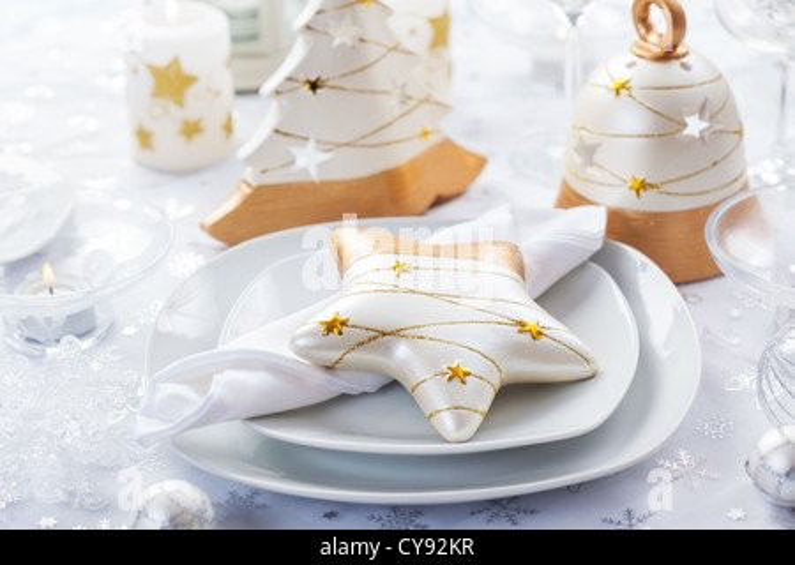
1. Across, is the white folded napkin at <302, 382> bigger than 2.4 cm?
Yes.
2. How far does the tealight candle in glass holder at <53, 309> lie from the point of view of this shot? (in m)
0.857 m.
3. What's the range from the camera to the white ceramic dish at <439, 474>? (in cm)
76.3 cm.
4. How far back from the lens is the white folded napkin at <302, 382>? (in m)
0.782 m.
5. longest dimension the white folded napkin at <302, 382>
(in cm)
23.8 cm.
